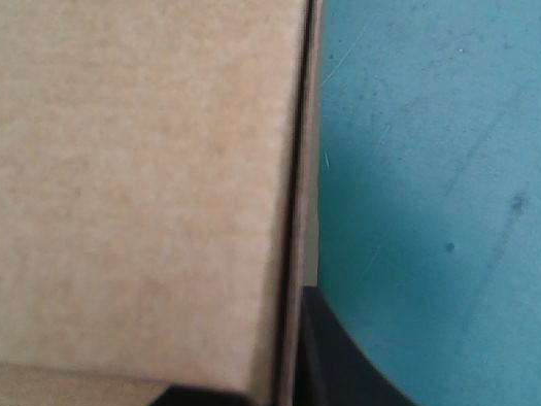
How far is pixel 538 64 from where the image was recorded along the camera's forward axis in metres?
0.248

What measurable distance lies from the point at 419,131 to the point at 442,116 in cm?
1.3

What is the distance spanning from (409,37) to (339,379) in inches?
8.80

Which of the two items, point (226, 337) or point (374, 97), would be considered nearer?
point (226, 337)

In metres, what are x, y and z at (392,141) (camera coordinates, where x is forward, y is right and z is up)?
(0.264, 0.063, 0.032)

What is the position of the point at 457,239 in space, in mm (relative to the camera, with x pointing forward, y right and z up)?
(254, 93, -18)

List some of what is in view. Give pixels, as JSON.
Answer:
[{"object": "doubled board wall", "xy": [120, 173]}]

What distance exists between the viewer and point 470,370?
251 millimetres

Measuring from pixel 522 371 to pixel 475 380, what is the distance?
22 millimetres

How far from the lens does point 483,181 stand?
0.827 feet

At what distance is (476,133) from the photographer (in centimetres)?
25.4

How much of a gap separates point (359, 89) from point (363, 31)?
3.1cm

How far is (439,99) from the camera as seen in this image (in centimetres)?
25.9

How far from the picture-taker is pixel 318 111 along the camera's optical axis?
274mm

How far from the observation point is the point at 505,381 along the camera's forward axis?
9.74 inches

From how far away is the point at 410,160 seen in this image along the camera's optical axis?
0.856ft

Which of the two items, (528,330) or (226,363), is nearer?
(226,363)
